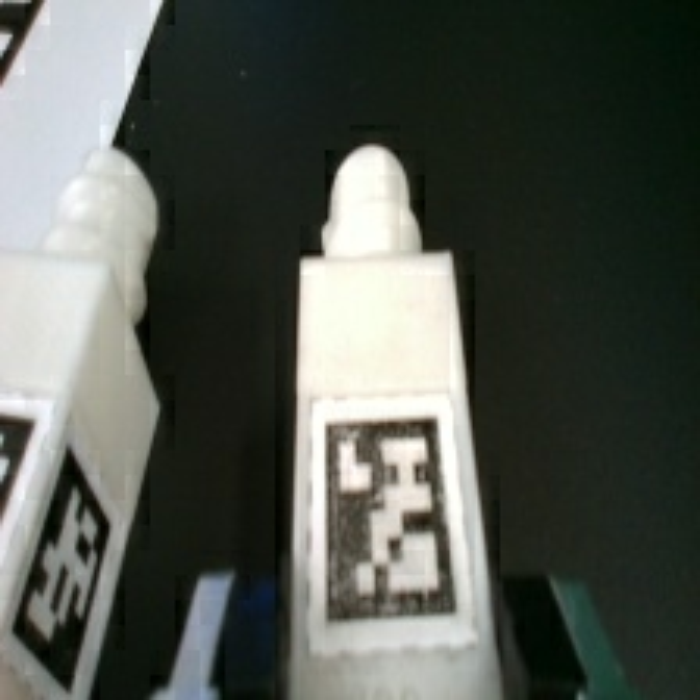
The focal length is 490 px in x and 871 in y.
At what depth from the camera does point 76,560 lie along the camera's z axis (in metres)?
0.10

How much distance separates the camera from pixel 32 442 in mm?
87

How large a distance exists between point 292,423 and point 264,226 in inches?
1.61

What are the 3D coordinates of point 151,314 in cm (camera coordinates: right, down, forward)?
(-5.6, -0.5, 13.5)

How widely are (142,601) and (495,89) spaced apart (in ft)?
0.45

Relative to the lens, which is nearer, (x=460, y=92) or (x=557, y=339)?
(x=557, y=339)

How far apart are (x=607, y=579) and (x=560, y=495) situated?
13mm

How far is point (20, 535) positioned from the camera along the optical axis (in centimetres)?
8.1

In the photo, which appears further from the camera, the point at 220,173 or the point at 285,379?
the point at 220,173

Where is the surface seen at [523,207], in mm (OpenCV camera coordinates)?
(50, -23, 147)

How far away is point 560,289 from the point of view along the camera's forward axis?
0.446ft

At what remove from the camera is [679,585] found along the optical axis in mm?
106

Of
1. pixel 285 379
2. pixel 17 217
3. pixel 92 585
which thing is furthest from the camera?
pixel 17 217

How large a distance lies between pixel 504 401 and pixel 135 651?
0.09 meters

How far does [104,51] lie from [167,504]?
113 millimetres

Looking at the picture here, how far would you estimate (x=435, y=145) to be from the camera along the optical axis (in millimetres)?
158

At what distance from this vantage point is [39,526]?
0.278 ft

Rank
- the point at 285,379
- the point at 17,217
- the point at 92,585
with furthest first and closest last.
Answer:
the point at 17,217 → the point at 285,379 → the point at 92,585

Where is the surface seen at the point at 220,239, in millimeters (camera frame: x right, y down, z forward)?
(-40, -17, 145)

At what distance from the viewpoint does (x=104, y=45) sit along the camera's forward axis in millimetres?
180

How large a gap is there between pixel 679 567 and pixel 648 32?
0.12 meters

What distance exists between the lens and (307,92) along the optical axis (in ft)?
0.55
